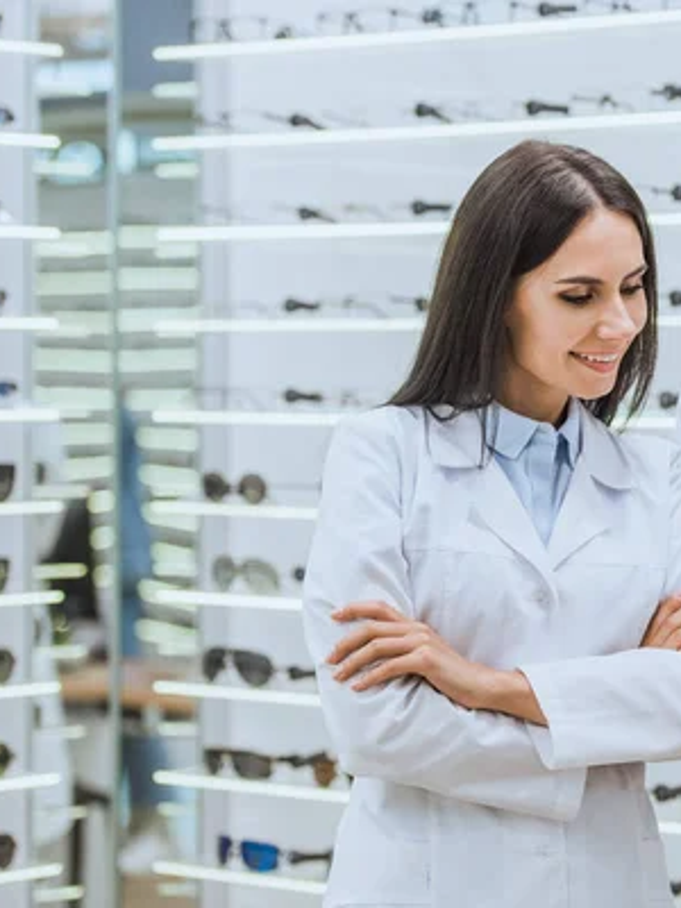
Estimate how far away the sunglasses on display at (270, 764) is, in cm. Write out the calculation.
Edges: (203, 764), (337, 769)
Real size: about 36.9 cm
Size in pixels = sqrt((337 - 203)^2 + (769 - 764)^2) = 134 px
Focal length: about 1930 px
Distance from the camera = focal length * real size / size in pixels = 1930 * 36.9 / 134 = 531.5 cm
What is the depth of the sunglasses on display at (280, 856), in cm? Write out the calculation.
Edges: (216, 850), (328, 865)
Real size: about 31.0 cm
Size in pixels = sqrt((328 - 216)^2 + (865 - 850)^2) = 113 px
Distance from the camera = focal length * real size / size in pixels = 1930 * 31.0 / 113 = 529.5 cm
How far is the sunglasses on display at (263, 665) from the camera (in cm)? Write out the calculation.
Edges: (201, 661), (314, 676)
Real size: about 31.7 cm
Size in pixels = sqrt((314 - 201)^2 + (676 - 661)^2) = 114 px
Distance from the camera = focal length * real size / size in pixels = 1930 * 31.7 / 114 = 536.7 cm
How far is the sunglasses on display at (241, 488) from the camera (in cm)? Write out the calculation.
Edges: (202, 487), (267, 489)
Real size: about 18.3 cm
Size in pixels = sqrt((267 - 202)^2 + (489 - 487)^2) = 65 px
Distance from the camera = focal length * real size / size in pixels = 1930 * 18.3 / 65 = 543.4 cm
